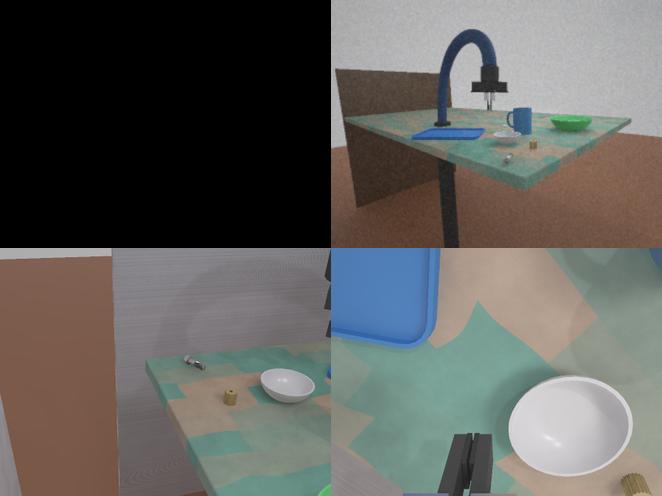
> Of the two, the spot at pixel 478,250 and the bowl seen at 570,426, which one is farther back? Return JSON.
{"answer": "bowl seen at 570,426"}
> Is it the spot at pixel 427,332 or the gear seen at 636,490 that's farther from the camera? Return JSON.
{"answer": "gear seen at 636,490"}
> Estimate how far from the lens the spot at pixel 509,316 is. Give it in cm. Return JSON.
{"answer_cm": 21.8}
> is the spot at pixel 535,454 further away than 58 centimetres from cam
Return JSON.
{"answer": false}
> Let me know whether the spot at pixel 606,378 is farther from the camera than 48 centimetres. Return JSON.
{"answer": false}
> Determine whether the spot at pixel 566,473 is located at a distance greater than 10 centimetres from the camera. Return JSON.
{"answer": true}
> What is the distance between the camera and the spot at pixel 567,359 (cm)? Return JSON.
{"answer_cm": 22.8}
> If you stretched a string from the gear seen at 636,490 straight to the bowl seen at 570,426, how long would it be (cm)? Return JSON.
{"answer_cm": 8.6}
